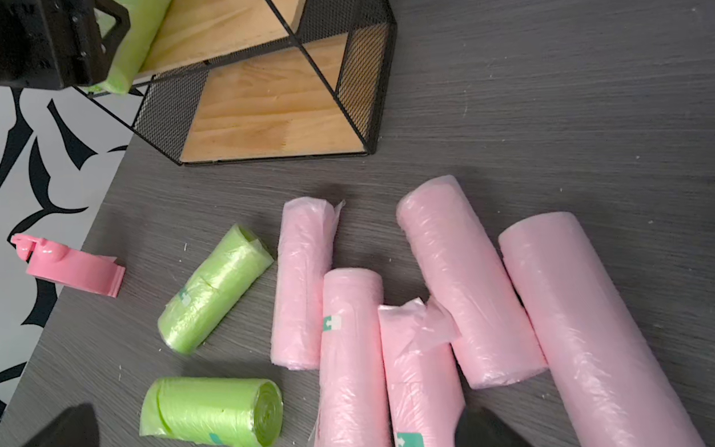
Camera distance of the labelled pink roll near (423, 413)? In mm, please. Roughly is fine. approx. 261 mm
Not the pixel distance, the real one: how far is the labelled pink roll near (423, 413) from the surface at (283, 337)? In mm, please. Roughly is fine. approx. 122 mm
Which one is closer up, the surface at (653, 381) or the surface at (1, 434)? the surface at (653, 381)
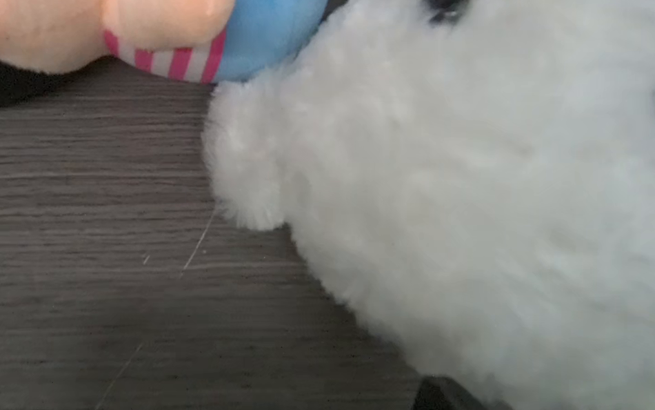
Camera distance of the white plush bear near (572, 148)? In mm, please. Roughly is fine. approx. 102 mm
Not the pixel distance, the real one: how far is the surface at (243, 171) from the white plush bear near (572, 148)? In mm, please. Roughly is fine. approx. 77 mm
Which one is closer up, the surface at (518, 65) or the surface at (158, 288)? the surface at (518, 65)
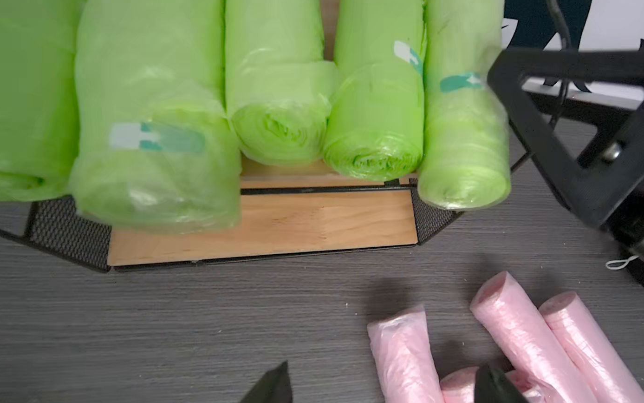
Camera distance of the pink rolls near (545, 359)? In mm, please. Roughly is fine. approx. 258 mm
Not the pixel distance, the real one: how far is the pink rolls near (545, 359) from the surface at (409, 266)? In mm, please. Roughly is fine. approx. 153 mm
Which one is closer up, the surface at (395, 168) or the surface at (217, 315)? the surface at (395, 168)
